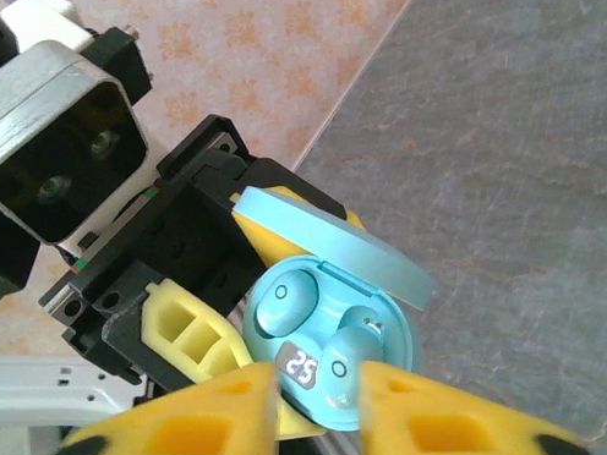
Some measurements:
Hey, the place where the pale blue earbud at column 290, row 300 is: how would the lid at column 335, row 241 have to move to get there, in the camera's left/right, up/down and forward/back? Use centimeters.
1.3 cm left, 1.9 cm down, 1.6 cm forward
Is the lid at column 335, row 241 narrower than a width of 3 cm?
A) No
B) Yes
B)
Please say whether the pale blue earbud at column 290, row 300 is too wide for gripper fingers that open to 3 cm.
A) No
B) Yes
A)
